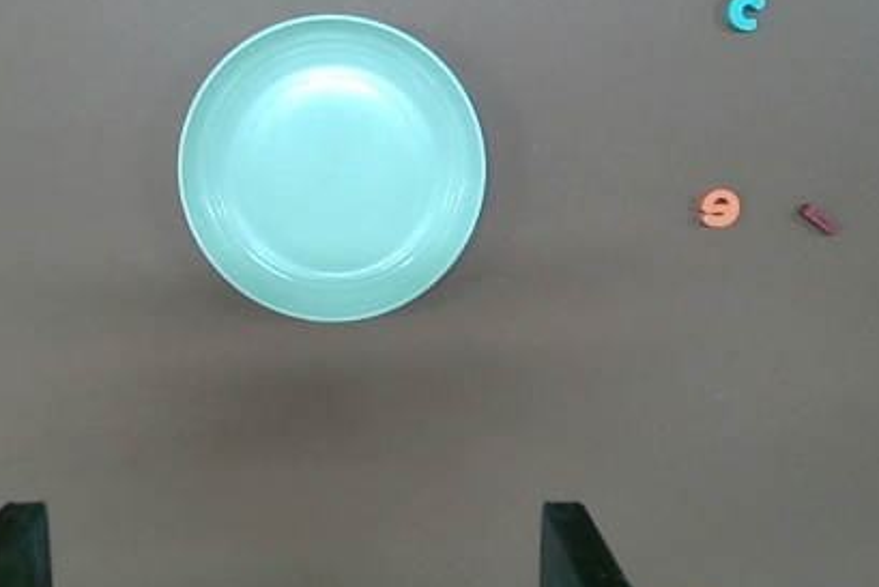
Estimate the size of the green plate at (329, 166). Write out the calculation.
Physical size ≈ 19.8 cm
Opposite edges: (177, 168), (486, 168)
Size in pixels = 486 - 177 = 309 px
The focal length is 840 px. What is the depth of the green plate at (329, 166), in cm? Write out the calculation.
Depth = focal length · physical size / size in pixels = 840 · 19.8 / 309 = 53.8 cm
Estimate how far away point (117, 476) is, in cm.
58.5
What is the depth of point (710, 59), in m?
0.550
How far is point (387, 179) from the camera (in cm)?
55.3
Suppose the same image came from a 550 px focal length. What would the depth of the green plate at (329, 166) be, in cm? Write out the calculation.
Depth = focal length · physical size / size in pixels = 550 · 19.8 / 309 = 35.2 cm
